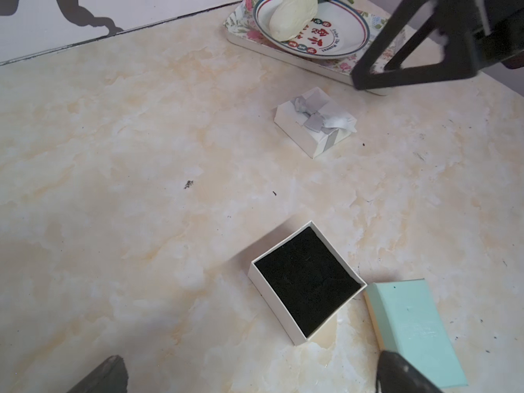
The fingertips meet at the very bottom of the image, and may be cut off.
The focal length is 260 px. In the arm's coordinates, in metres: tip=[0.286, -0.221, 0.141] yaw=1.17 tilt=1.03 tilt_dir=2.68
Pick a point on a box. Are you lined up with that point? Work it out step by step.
Box: pixel (302, 275)
Spot straight below the gripper: (233, 384)
Offset right in the picture ≈ 0.057 m
Offset up in the picture ≈ 0.076 m
Picture right, in the arm's axes = (cos(yaw), sin(yaw)) = (cos(1.17), sin(1.17)) = (0.390, 0.921)
Picture up, in the arm's axes = (-sin(yaw), cos(yaw)) = (-0.921, 0.390)
Move = offset right × picture right + offset up × picture up = 0.057 × (0.390, 0.921) + 0.076 × (-0.921, 0.390) = (-0.048, 0.082) m
Target = tip + move = (0.286, -0.221) + (-0.048, 0.082) = (0.238, -0.139) m
Length of the move = √((-0.048)² + 0.082²) = 0.095 m
Lined up (within 0.02 m)? 0.095 ≥ 0.02, so no
